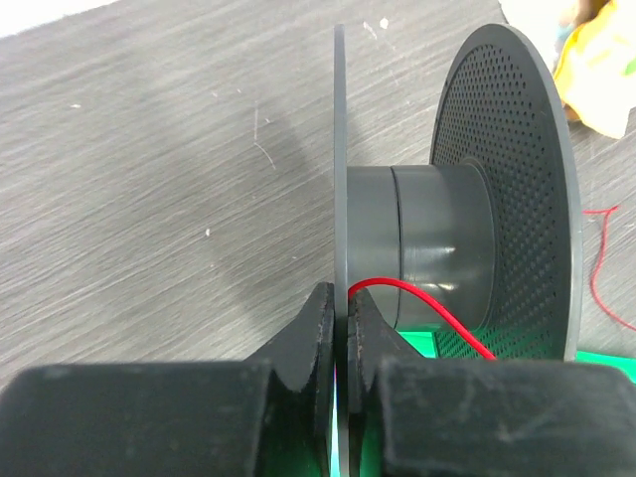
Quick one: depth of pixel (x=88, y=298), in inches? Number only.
13.8

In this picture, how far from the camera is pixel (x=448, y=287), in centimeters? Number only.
17.2

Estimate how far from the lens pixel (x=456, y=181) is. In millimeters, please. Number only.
181

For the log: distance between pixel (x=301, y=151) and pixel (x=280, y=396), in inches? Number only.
14.2

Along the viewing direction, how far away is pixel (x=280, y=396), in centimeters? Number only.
4.2

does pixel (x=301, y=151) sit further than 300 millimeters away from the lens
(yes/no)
Yes

